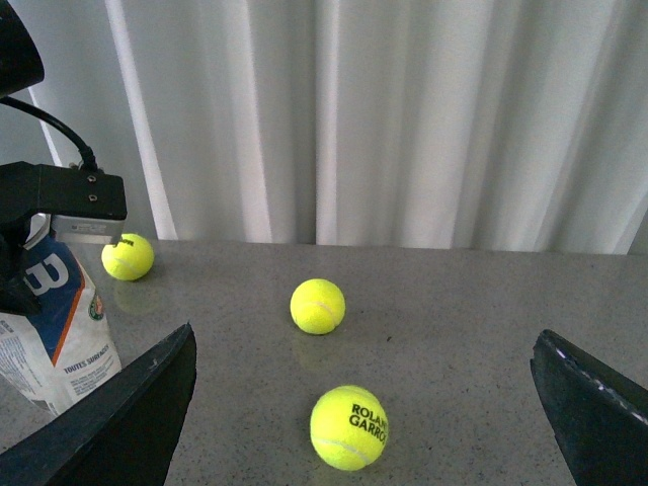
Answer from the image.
how far away is the surface at column 86, row 298 from the tennis ball at pixel column 349, row 427
1) 0.05 m 2) 0.14 m 3) 0.08 m 4) 0.23 m
Answer:
4
Identify the one closer to the camera: the surface at column 399, row 54 or the tennis ball at pixel column 349, row 427.
1) the surface at column 399, row 54 2) the tennis ball at pixel column 349, row 427
Answer:
2
Is the camera closer to the surface at column 232, row 365 than to the surface at column 414, row 195?
1) No 2) Yes
Answer:
2
